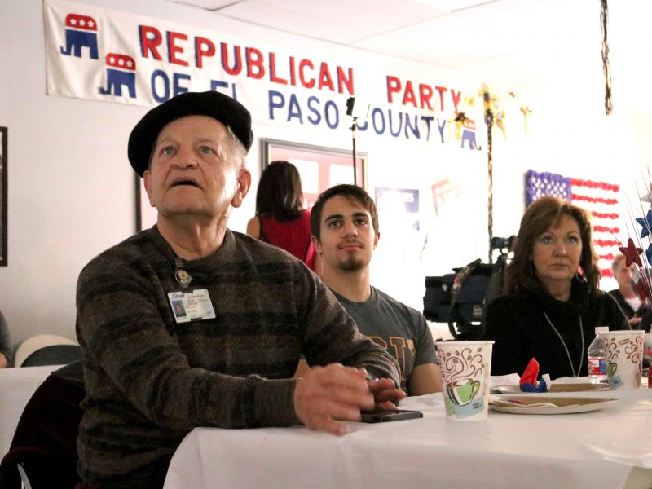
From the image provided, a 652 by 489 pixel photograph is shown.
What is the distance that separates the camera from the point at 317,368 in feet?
4.34

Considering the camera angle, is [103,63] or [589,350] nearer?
[589,350]

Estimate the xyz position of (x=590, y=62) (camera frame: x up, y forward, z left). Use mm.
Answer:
(1620, 8260, -2351)

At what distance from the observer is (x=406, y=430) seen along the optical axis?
1261mm

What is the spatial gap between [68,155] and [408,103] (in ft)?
10.3

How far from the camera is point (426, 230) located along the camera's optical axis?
7.90 m

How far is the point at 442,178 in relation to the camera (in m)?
8.07

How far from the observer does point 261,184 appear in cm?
485

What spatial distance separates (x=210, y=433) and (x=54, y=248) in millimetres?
4492

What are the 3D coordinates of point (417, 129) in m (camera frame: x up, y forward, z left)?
(0.96, 7.82, -0.77)

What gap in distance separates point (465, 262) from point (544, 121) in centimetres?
181

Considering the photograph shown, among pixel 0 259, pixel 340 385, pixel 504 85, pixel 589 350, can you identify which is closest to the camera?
pixel 340 385

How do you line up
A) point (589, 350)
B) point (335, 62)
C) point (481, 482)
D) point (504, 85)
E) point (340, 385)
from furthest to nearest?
point (504, 85) > point (335, 62) > point (589, 350) > point (340, 385) > point (481, 482)

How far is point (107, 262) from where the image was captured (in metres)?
1.56

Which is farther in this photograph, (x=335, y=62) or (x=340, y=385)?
(x=335, y=62)

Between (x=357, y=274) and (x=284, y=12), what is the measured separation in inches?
156

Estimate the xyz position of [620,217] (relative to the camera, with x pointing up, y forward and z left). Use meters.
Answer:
(0.30, 10.20, -3.23)

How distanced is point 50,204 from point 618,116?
6898 millimetres

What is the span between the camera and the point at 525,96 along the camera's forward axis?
8861mm

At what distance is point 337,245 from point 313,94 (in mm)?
4172

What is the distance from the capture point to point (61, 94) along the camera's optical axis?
560 cm

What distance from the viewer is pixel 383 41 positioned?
284 inches

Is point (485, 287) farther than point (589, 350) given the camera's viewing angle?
Yes
